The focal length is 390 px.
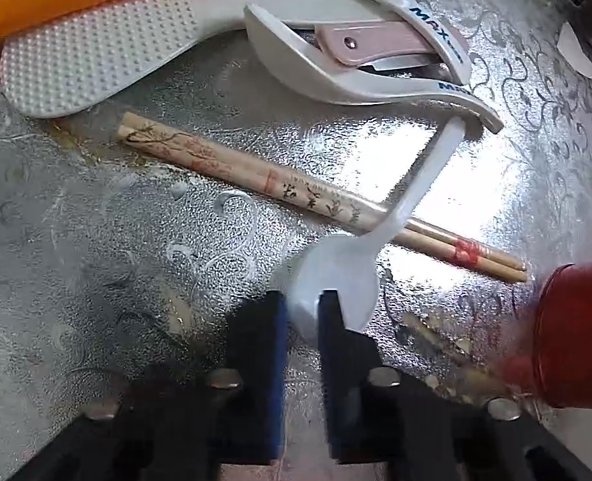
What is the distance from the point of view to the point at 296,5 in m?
0.15

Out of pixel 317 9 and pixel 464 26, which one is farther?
pixel 464 26

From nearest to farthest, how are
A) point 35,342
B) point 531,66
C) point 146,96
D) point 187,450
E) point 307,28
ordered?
point 187,450, point 35,342, point 146,96, point 307,28, point 531,66

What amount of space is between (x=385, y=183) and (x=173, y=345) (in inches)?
4.02

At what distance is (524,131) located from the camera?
8.02 inches

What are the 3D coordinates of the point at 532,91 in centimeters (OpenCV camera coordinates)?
(16.0, -9.6, 21.6)

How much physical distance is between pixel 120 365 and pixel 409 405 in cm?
8.7

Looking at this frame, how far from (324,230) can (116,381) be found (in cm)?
8.9

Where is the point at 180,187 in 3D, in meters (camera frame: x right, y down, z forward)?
(-0.039, -0.017, 0.127)

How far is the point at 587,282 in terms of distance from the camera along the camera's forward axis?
0.527 ft

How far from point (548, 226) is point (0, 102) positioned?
27.5 cm

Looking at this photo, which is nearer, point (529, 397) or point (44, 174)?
point (44, 174)

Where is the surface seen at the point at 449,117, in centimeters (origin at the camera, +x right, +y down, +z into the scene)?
(7.7, -6.0, 17.9)

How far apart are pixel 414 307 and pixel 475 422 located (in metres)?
0.08

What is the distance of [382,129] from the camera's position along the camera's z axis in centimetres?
16.1

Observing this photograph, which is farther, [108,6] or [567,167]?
[567,167]

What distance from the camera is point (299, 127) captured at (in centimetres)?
14.7

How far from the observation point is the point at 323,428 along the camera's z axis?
133 millimetres

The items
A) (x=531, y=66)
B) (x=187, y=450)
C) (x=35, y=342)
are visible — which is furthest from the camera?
(x=531, y=66)

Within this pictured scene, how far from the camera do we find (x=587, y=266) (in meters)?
0.17

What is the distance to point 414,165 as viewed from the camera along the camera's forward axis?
0.17 meters

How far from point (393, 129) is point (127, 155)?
110 millimetres

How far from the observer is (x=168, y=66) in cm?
13.0
